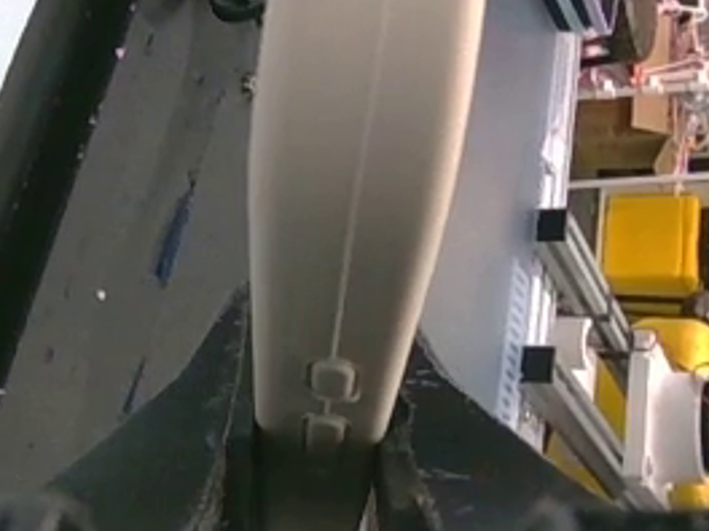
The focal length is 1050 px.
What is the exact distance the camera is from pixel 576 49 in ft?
3.36

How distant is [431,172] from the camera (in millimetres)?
64

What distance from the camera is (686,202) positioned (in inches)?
169.45

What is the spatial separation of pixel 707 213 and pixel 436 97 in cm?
488.8

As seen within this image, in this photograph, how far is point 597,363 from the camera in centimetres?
101.2

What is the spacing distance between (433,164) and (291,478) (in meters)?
0.04

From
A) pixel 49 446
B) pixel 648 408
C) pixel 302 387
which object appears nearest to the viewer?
pixel 302 387

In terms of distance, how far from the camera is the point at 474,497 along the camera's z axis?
0.259 ft

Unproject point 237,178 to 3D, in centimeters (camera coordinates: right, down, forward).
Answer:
(-5.1, -3.8, 45.4)

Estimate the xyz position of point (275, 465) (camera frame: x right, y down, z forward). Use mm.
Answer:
(-7, 18, 98)

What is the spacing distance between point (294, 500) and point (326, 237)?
4.0 centimetres

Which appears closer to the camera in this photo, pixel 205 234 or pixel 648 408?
pixel 205 234

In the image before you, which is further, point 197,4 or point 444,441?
point 197,4

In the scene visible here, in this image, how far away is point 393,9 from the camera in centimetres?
5.9

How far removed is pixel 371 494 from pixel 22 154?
28.3cm

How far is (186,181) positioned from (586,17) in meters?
0.61

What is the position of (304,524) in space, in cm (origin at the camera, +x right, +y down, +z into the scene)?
(-0.5, 2.5, 10.3)

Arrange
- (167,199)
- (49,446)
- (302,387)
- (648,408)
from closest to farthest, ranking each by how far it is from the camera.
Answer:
1. (302,387)
2. (49,446)
3. (167,199)
4. (648,408)

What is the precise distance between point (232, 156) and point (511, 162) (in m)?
0.42

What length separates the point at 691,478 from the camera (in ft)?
3.48

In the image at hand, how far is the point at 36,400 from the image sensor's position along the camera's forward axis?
346mm

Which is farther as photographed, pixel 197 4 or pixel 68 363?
pixel 197 4

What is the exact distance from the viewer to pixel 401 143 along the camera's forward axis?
62 millimetres
